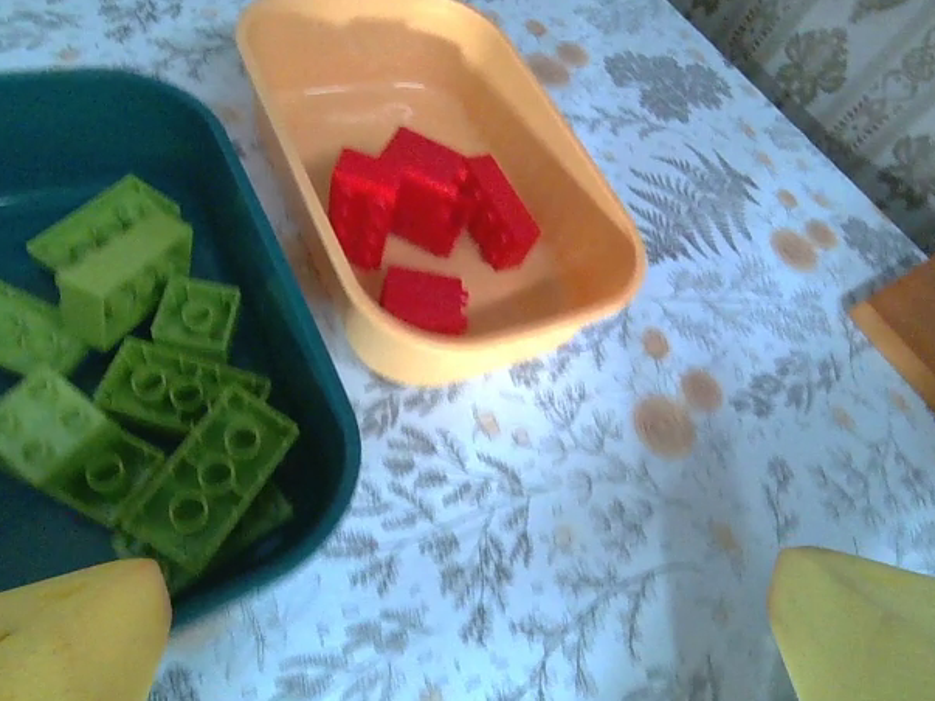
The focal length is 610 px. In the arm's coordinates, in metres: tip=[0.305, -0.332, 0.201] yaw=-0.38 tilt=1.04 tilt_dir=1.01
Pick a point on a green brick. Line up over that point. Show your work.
Green brick: pixel (13, 331)
Going straight down, the gripper lands at: (337, 679)
Offset right in the image ≈ -0.153 m
Offset up in the image ≈ 0.130 m
Image right, in the arm's axes = (cos(yaw), sin(yaw)) = (cos(-0.38), sin(-0.38)) = (0.929, -0.371)
Image up, in the arm's axes = (-sin(yaw), cos(yaw)) = (0.371, 0.929)
Move = offset right × image right + offset up × image up = -0.153 × (0.929, -0.371) + 0.130 × (0.371, 0.929) = (-0.094, 0.178) m
Target = tip + move = (0.305, -0.332) + (-0.094, 0.178) = (0.211, -0.154) m
Length of the move = √((-0.094)² + 0.178²) = 0.201 m
Lined up to begin with (within 0.02 m)? 0.201 ≥ 0.02, so no
